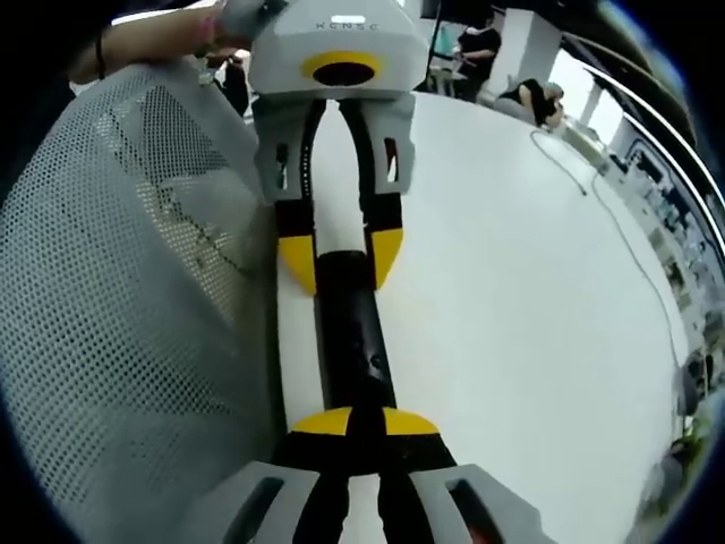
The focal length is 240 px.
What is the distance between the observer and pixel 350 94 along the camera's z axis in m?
0.089

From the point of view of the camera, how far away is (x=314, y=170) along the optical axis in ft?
0.825

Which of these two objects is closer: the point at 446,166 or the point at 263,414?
the point at 263,414

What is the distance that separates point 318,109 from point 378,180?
0.056 metres

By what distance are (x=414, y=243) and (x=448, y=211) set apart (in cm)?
6.7

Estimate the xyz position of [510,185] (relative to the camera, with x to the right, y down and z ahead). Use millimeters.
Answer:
(219, -159, 283)

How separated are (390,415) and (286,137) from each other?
147mm

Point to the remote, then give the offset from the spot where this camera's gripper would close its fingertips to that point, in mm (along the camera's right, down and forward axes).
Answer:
(352, 333), offset (-18, -30, 17)

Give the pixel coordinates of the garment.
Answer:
(126,294)

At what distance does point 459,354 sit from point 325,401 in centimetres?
9.8

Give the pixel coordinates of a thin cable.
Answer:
(617, 223)

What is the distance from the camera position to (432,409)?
0.139 metres

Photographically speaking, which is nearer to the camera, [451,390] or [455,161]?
[451,390]

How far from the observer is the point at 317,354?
153 mm

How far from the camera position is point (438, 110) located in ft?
1.421

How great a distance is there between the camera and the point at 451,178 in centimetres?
26.7

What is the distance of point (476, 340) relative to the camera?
0.539 feet

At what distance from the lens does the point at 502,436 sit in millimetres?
128

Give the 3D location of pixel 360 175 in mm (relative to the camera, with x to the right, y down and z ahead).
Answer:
(-1, -71, 133)

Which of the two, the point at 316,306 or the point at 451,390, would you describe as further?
the point at 316,306
